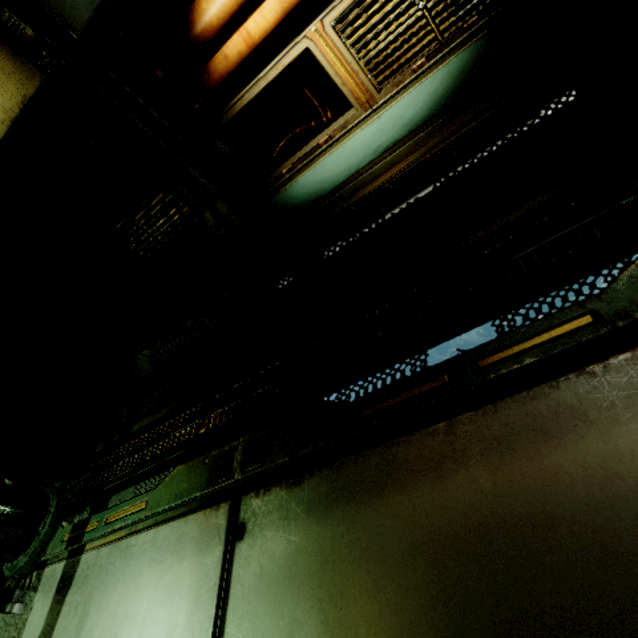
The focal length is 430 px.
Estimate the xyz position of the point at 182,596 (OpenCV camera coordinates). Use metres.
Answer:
(-0.87, 1.79, 2.91)

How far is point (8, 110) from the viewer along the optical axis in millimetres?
3952

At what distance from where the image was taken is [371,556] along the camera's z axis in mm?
2152

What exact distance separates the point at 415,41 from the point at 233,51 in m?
1.59

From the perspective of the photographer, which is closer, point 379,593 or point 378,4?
point 379,593

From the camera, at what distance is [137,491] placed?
4140mm

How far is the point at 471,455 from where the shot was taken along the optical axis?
2063 millimetres

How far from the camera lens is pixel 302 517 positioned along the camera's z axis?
2.57 meters

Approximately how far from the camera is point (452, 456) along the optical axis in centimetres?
212

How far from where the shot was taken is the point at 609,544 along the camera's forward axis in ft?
5.07

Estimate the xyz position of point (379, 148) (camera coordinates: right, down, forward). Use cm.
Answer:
(51, -142, 342)

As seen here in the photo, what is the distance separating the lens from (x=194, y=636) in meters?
2.66

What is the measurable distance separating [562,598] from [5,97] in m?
5.29

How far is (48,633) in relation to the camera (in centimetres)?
375

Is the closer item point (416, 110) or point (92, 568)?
point (416, 110)

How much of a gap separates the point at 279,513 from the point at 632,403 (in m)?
2.01

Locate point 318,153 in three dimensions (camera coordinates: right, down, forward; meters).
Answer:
(0.01, -1.67, 4.19)

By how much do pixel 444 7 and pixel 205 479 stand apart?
4.25 meters

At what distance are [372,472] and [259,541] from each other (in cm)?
89

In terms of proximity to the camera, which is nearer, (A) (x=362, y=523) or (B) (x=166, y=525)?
(A) (x=362, y=523)

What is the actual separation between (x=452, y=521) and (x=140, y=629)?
2377mm

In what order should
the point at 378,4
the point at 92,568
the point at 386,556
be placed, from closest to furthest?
the point at 386,556 < the point at 378,4 < the point at 92,568

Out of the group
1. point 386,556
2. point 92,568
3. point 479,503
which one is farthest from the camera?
point 92,568
